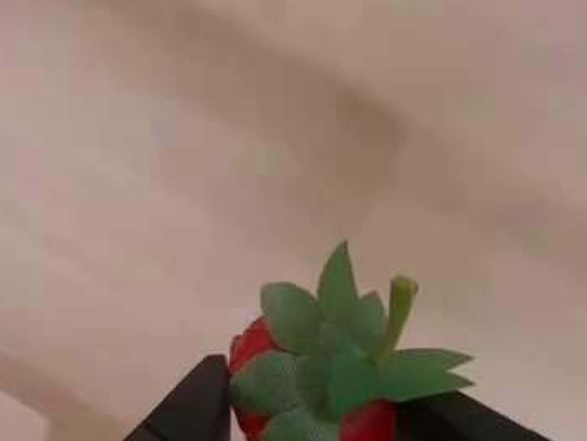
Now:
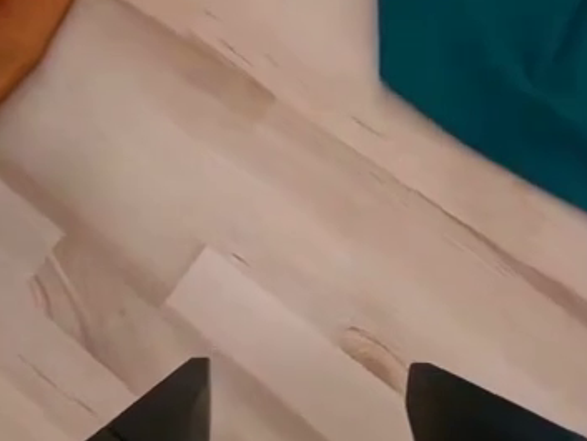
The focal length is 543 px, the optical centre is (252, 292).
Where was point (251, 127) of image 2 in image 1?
[357, 197]
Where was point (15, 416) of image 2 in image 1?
out of view
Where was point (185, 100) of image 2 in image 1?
[201, 152]
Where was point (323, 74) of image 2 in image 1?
[512, 49]
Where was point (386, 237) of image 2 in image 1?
out of view
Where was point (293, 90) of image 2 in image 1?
[441, 101]
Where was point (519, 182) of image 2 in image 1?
out of view
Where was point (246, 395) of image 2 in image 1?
out of view
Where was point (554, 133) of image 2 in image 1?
out of view
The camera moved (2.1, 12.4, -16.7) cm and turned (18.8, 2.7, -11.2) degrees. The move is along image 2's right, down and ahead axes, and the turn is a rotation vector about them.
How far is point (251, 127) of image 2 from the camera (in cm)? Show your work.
Match in image 1: (357, 197)
Lens distortion: small
Corrected for the turn = (357, 197) rotated by (-18.8, -2.7, 11.2) degrees = (330, 395)
Shift in y = 395 - 127 = 268 px
Pixels from centre = 395 - 292 = 103 px
Depth = (focal length * move down - pixels from centre * move ahead) / shift = (543 * 12.4 - 103 * (-16.7)) / 268 = (6733.2 - (-1720.1)) / 268 = 8453.3 / 268 = 31.5 cm
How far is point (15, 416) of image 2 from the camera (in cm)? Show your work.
Match in image 1: out of view, so can't triangulate
Estimated depth: about 32.7 cm
